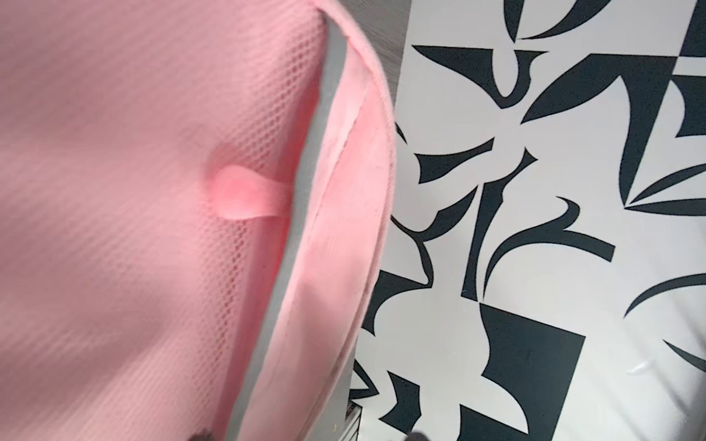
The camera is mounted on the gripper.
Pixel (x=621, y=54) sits 20.2 in from the camera.
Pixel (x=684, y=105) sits 19.6 in from the camera.
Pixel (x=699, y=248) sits 20.0 in from the camera.
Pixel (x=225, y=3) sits 3.0 in from the camera.
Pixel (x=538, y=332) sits 23.0 in from the camera.
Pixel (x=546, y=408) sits 23.4 in from the camera.
